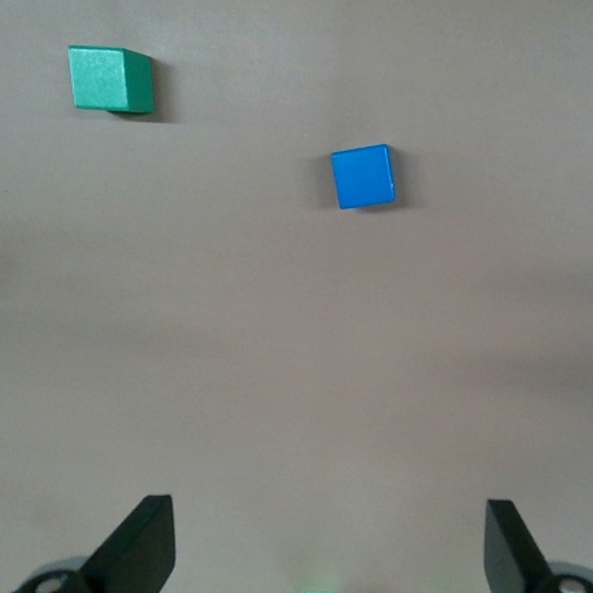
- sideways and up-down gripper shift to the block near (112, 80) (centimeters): left 20 and up 23
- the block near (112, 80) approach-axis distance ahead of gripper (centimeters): 31
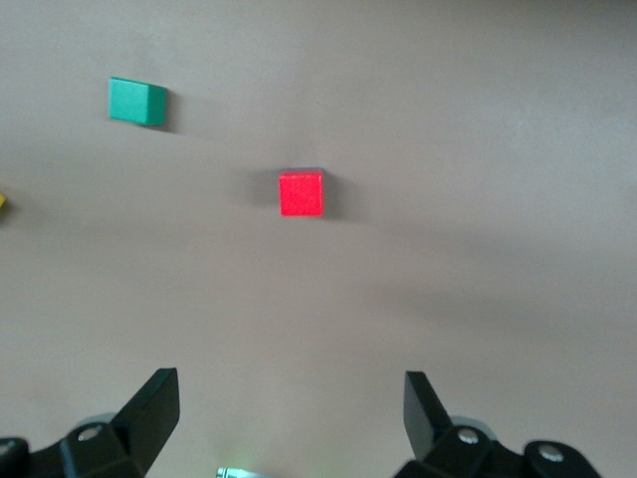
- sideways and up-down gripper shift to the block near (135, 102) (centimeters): left 21 and up 19
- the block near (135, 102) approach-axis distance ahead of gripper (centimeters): 33
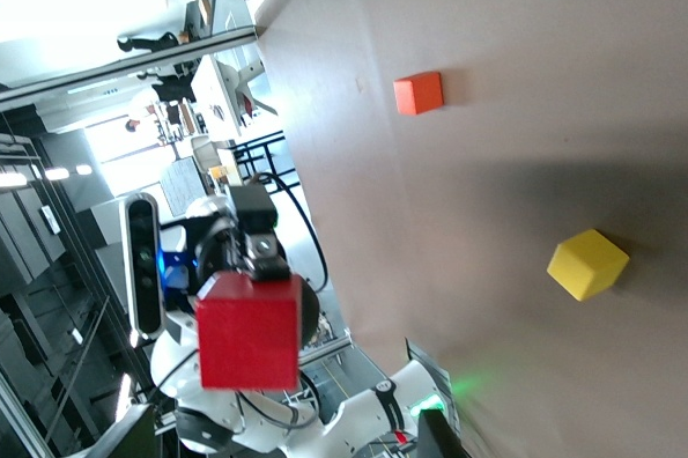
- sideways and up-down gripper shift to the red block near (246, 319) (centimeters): left 2 and up 3
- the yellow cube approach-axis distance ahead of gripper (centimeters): 29
